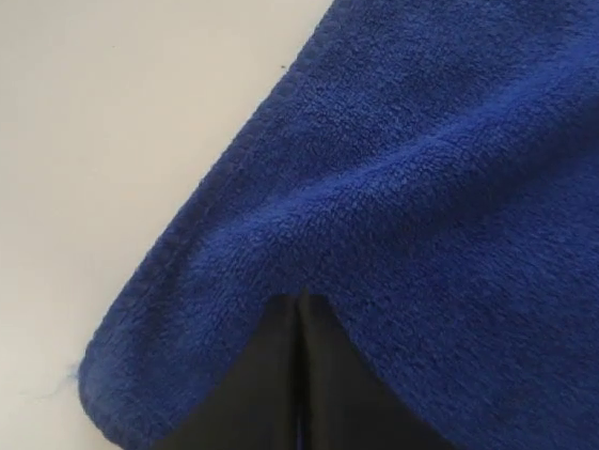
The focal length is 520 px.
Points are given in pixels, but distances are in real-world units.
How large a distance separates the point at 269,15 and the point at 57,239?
0.10 meters

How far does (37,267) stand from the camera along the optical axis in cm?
16.8

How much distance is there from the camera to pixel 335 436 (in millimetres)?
68

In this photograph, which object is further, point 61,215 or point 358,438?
point 61,215

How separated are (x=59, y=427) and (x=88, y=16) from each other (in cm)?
13.6

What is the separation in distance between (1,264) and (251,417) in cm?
13.2

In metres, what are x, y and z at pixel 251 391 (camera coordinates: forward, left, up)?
(0.079, 0.007, -0.024)

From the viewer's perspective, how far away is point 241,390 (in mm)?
80

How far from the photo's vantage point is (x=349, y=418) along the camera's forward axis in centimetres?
7.2

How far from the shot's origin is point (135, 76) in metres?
0.18

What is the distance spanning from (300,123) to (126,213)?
6.2 cm

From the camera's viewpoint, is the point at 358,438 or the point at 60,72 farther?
the point at 60,72

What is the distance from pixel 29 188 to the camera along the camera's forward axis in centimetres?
17.3

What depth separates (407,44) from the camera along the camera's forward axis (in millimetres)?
164

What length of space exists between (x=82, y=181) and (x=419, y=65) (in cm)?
11.4

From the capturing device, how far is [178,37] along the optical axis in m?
0.18

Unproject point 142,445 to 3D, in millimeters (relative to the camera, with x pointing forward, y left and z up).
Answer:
(143, 42, -58)

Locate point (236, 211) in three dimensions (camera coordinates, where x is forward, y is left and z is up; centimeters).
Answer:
(15.7, 1.9, 0.4)

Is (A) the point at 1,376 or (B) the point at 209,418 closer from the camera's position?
(B) the point at 209,418

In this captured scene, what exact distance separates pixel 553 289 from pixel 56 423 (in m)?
0.15

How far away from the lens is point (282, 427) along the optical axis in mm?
70
